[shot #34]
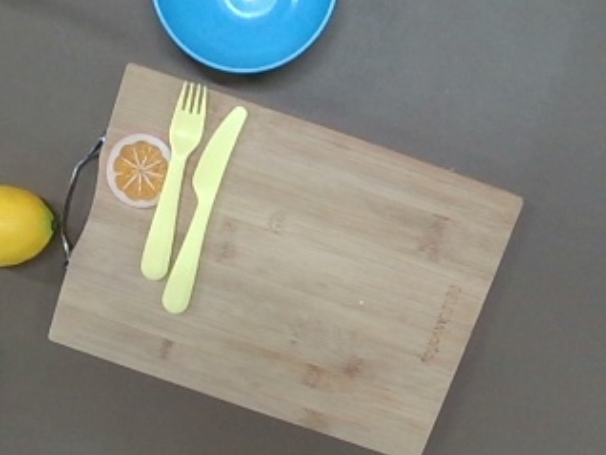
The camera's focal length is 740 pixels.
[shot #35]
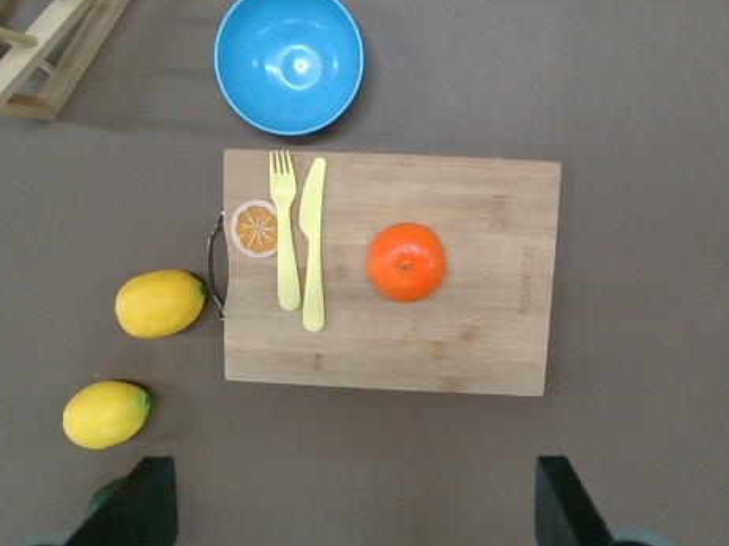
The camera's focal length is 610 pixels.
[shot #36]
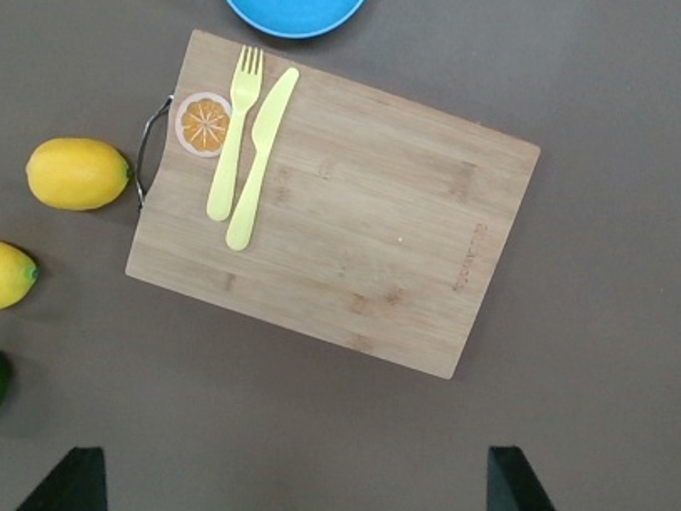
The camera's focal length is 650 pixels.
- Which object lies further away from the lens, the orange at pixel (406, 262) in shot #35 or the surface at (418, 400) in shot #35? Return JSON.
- {"result": "surface at (418, 400) in shot #35"}
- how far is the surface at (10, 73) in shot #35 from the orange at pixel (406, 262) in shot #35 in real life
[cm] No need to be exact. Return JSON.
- {"result_cm": 38}
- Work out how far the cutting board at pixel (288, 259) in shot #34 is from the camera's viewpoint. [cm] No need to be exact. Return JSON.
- {"result_cm": 60}
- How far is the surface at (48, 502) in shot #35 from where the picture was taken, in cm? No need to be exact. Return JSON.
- {"result_cm": 70}
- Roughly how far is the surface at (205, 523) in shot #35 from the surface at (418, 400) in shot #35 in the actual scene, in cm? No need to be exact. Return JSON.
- {"result_cm": 27}
